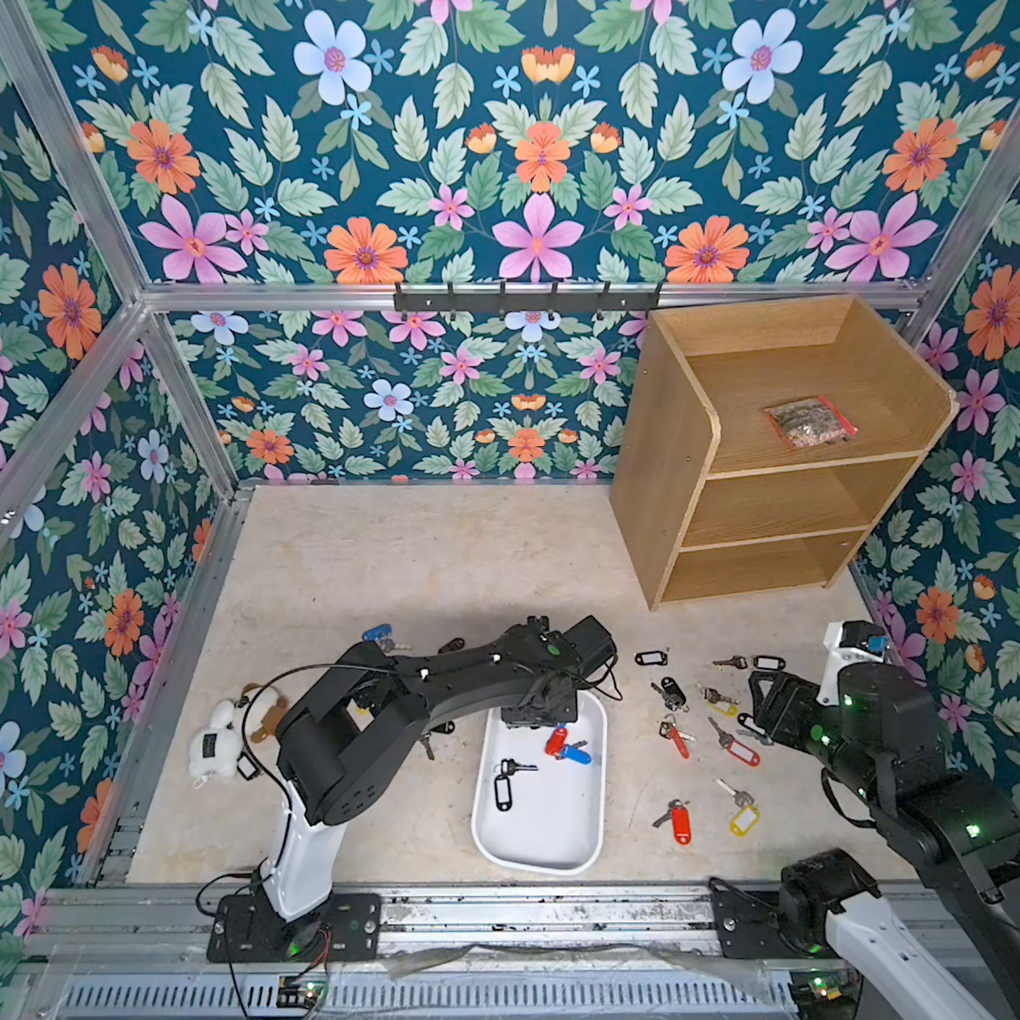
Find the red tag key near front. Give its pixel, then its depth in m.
(677, 807), 0.843 m
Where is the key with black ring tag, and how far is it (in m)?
(673, 698), 0.938 m
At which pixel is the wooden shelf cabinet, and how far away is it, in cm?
(705, 493), 82.3 cm
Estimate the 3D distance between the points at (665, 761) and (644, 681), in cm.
12.3
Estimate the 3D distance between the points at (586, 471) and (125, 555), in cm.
82.0
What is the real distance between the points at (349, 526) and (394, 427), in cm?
20.4
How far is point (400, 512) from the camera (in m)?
1.185
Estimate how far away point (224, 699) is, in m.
0.933
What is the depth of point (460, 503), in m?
1.195
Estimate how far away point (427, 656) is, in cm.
56.4
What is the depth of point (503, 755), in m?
0.885
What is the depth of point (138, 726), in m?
0.974
